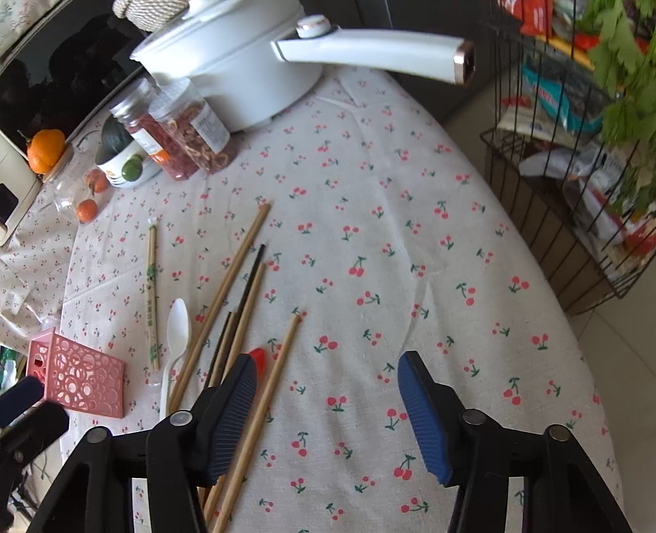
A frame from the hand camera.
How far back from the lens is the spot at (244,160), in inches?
The spot at (244,160) sits about 13 inches away.
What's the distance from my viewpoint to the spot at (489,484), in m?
The depth is 0.05 meters.
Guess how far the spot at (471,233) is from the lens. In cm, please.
Estimated at 22 centimeters.
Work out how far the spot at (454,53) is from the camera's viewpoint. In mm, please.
Roughly 176 millimeters from the viewpoint.
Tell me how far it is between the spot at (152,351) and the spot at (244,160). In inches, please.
Approximately 10 inches.
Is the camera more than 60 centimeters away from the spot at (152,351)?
no
